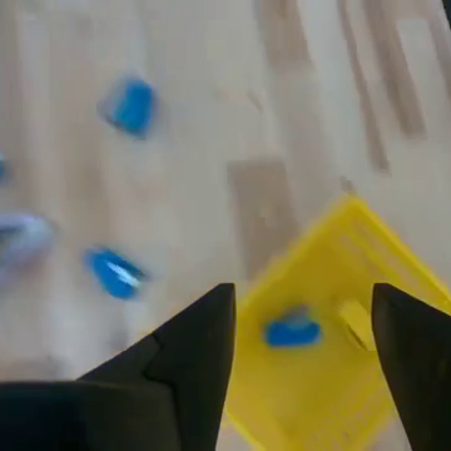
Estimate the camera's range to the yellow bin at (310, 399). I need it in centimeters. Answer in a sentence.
In this image, the depth of the yellow bin is roughly 29.0 cm.

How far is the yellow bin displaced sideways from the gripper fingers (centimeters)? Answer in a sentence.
The lateral offset of the yellow bin from the gripper fingertips is 1.9 cm right.

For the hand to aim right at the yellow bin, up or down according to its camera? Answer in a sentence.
For the jaws to point directly at the yellow bin, the camera frame direction is down.

